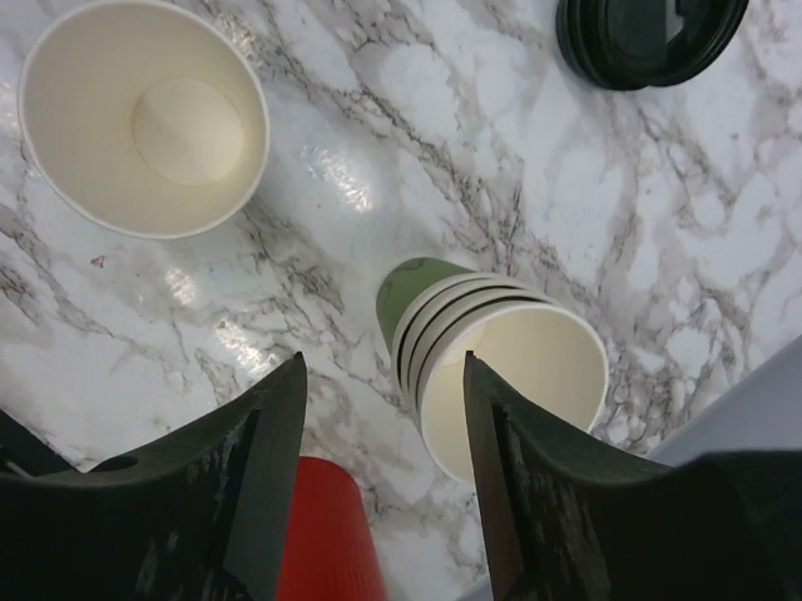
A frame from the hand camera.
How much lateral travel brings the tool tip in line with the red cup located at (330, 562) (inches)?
Roughly 1.5 in to the left for the red cup located at (330, 562).

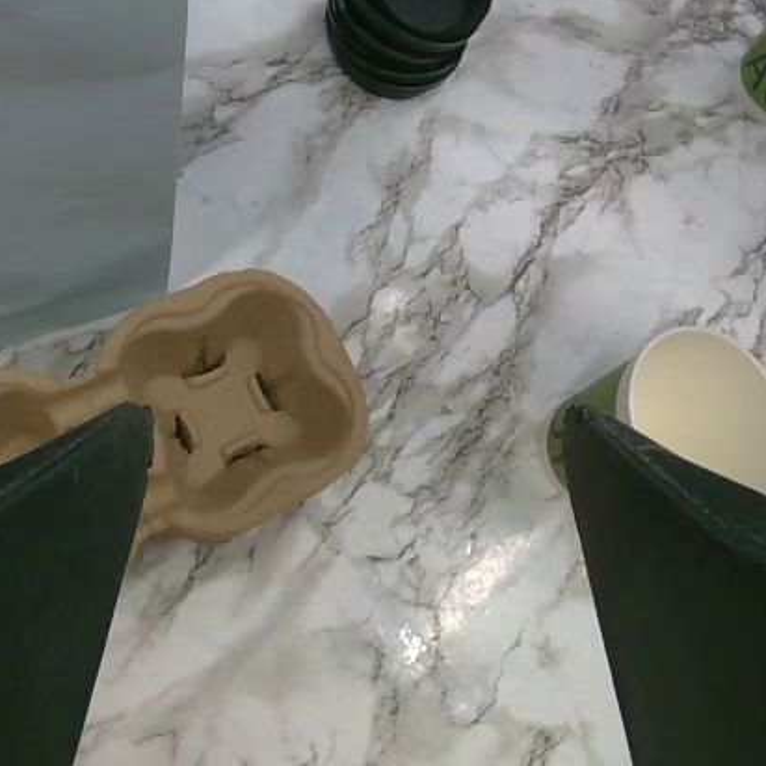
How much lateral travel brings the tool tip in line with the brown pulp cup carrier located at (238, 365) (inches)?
Roughly 2.6 in to the left for the brown pulp cup carrier located at (238, 365).

